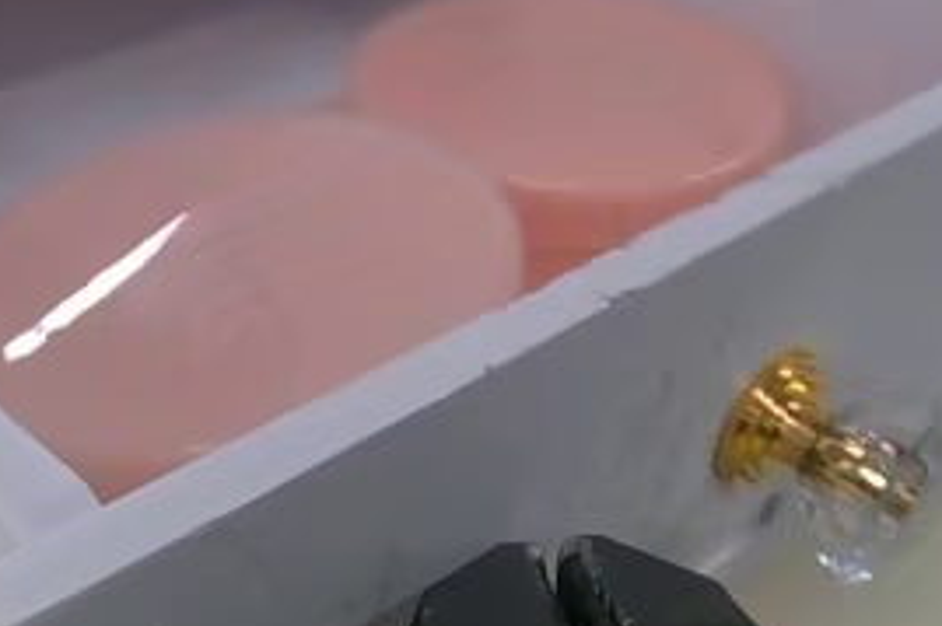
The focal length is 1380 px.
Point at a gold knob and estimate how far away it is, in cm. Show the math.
Position in the image: (779, 428)
Endpoints: (731, 409), (912, 451)
Span in the image = sqrt((912 - 731)**2 + (451 - 409)**2) = 186 px
True span ~ 1.6 cm
Distance = focal length * true span / span in the image = 1380 * 1.6 / 186 = 11.9 cm
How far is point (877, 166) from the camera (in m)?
0.114
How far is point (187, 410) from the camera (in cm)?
11.3
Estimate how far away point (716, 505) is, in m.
0.123
